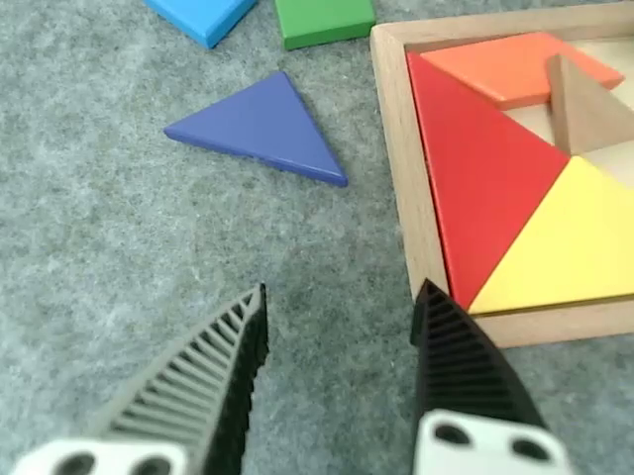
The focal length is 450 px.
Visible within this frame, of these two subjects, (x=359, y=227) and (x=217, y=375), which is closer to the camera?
(x=217, y=375)

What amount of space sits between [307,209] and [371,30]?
6.0cm

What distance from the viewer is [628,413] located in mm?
119

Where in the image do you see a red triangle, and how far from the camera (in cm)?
(485, 168), 13.3 cm

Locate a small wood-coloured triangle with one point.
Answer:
(584, 113)

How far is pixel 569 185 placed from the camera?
0.133 meters

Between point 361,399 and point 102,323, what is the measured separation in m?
0.075

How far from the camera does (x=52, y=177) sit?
129 millimetres

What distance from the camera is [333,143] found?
13.5 centimetres

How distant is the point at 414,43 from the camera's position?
0.138 m

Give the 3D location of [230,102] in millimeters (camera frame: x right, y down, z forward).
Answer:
(-22, -37, 130)

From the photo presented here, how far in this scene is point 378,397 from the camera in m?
0.124

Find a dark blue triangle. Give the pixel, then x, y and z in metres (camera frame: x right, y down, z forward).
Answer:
[263, 130], at (-0.012, -0.029, 0.128)

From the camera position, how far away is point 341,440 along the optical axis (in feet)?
0.402

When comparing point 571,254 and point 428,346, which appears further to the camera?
point 571,254

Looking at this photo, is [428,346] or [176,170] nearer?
[428,346]

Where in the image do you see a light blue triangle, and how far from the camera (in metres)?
(203, 15), 0.137 metres

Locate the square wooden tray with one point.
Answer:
(396,148)

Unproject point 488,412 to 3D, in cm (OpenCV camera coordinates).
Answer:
(3.0, 2.9, 7.4)

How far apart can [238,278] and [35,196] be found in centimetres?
6.2

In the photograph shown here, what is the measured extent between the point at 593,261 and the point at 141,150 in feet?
0.438

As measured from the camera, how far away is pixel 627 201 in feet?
0.433

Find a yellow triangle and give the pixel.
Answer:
[575,248]
